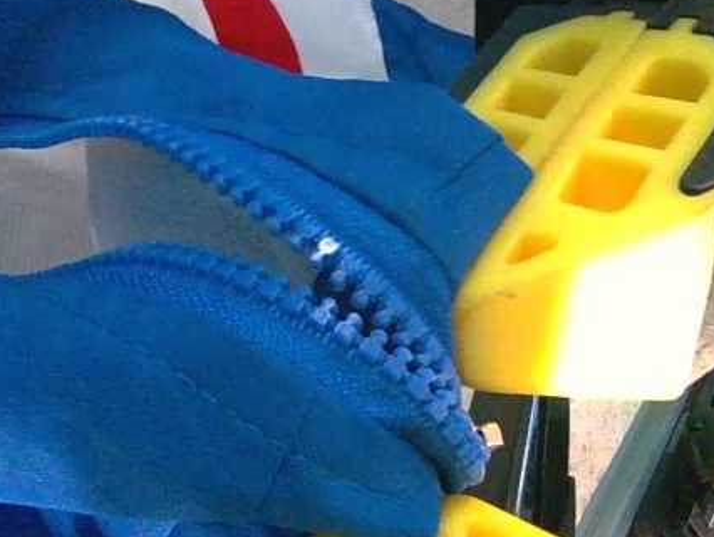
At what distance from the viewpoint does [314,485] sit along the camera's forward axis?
0.237ft

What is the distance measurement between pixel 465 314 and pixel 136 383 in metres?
0.04

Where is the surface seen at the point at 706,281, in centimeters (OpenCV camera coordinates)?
(4.7, 0.2, 8.3)

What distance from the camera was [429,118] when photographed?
0.298 feet

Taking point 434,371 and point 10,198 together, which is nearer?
point 434,371

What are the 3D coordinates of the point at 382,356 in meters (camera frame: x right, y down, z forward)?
(0.003, 0.010, 0.075)

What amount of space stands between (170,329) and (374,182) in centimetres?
3.0

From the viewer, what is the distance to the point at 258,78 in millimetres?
99

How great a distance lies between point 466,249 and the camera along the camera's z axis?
3.27 inches

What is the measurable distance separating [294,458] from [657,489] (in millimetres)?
379

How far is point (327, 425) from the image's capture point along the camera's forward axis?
7.4cm

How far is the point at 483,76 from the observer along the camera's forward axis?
0.11 m

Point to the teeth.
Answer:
(376, 336)

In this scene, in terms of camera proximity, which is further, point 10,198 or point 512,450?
point 512,450

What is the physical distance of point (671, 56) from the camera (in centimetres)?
9.7

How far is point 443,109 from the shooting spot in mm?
92

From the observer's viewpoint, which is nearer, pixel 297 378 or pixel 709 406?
pixel 297 378

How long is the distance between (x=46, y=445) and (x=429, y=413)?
0.138 feet
